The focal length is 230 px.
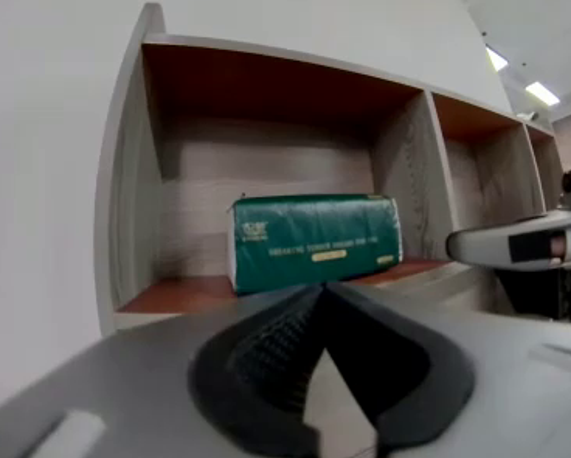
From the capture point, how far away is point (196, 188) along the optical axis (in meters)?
0.28

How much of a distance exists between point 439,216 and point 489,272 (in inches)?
13.32

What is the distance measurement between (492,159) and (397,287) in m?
0.42

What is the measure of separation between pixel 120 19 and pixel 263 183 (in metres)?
0.35

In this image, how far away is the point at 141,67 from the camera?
0.507 ft

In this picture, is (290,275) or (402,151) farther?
(402,151)

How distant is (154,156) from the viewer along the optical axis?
229 mm

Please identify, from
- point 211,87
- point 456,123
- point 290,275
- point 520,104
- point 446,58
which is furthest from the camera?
point 520,104

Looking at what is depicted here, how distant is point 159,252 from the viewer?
0.847 ft

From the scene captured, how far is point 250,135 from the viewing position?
295 mm

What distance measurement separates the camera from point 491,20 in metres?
1.02

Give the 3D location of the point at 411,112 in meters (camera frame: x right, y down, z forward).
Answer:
(0.157, -0.140, 0.239)

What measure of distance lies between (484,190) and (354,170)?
1.107 feet

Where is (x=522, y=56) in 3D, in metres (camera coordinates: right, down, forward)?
(2.662, -1.781, 1.355)

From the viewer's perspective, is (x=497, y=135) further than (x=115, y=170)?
Yes

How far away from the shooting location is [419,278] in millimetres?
203

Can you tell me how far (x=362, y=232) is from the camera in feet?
0.68

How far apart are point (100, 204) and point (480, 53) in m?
1.04

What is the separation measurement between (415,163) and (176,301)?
0.938ft

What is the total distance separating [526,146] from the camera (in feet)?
0.96

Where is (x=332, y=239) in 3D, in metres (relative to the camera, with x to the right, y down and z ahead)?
(0.040, 0.010, 0.198)

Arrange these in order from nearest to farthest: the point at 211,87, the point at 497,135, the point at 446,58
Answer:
the point at 211,87
the point at 497,135
the point at 446,58

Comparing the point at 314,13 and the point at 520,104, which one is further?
the point at 520,104
